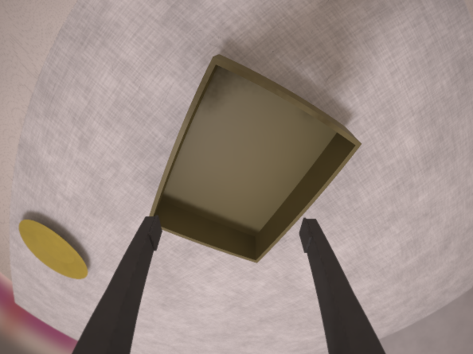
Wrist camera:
### Estimate the camera's range to the plate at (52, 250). (in cm) Round it. Spell it out.
Thirty-four centimetres.

### Estimate the camera's range to the tray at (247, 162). (in cm) Round it. Spell it out.
Twenty-two centimetres.

### Estimate the camera's range to the spot at (358, 214). (in cm) Round it. Spell it out.
Twenty-six centimetres.

### Estimate the camera's range to the spot at (95, 161). (in cm) Round it. Spell it out.
Twenty-three centimetres.

### Estimate the camera's range to the spot at (209, 224). (in cm) Round it. Spell it out.
Twenty-six centimetres.

### Should you shift left or right to be lined up with the tray?
Right.

### Find the left/right offset of the plate relative to the tips of the gripper. (in cm) Round it. Spell it out.
Left thirty-five centimetres.

### Does the spot at (95, 161) lie left or right of the jaws?
Left.

